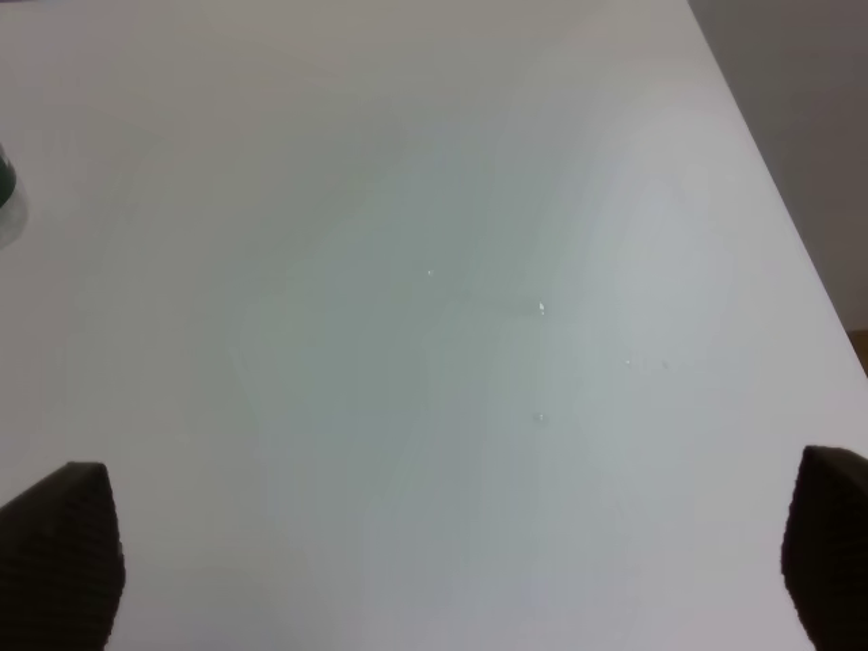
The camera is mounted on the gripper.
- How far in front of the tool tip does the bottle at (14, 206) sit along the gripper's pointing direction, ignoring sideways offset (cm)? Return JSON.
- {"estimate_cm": 34.5}
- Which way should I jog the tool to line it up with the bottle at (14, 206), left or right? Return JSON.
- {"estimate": "left"}
